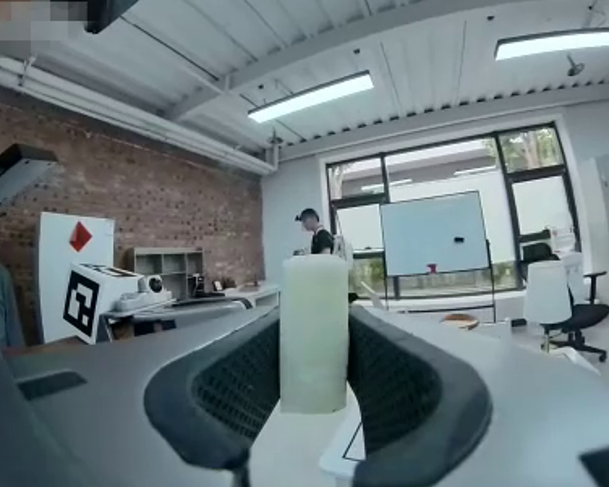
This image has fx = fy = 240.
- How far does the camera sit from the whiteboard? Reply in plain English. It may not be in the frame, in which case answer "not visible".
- The estimated depth of the whiteboard from the camera is 2.69 meters.
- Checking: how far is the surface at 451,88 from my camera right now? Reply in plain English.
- The surface at 451,88 appears at a camera distance of 2.12 meters.
